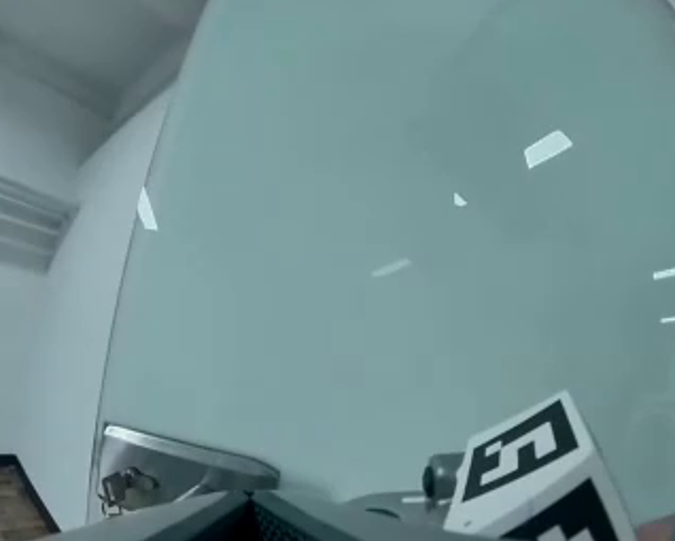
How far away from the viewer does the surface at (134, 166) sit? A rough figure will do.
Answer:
~1.4 m
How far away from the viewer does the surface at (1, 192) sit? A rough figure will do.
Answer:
~1.4 m
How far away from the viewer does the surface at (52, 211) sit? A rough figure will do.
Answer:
~1.7 m
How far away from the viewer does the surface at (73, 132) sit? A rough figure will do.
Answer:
~1.9 m
